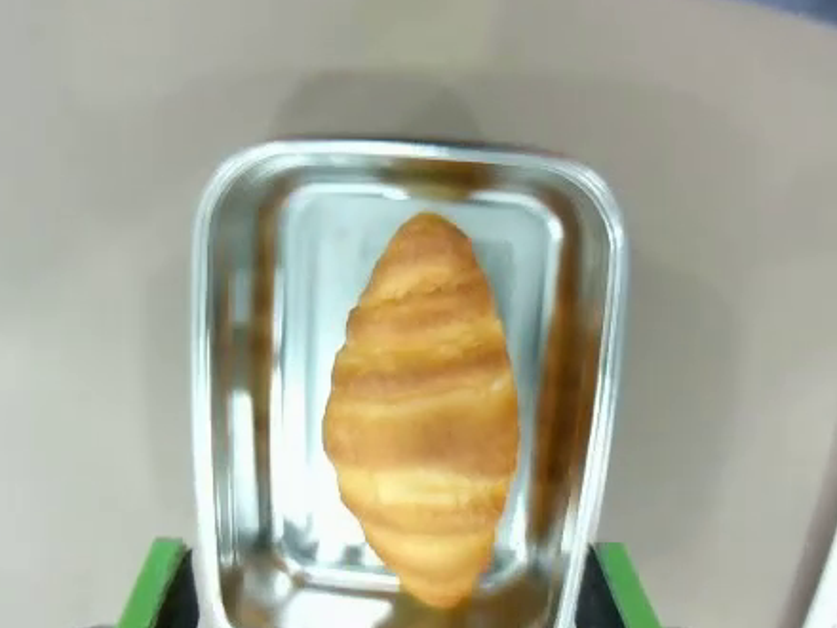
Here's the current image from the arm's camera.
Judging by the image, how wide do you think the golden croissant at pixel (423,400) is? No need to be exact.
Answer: About 6 cm, judging by the image.
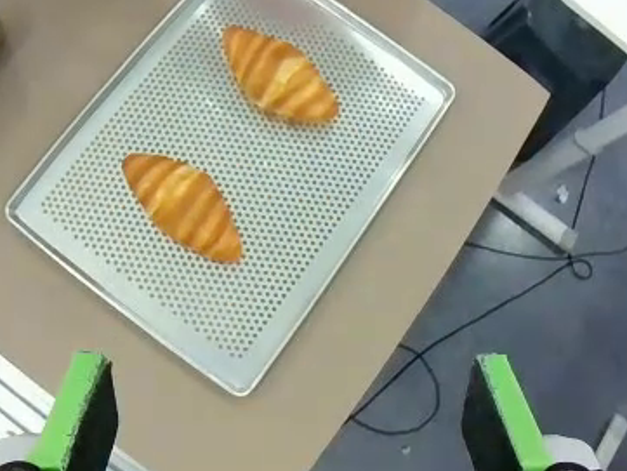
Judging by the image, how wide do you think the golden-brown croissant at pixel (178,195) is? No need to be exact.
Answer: About 7 cm, judging by the image.
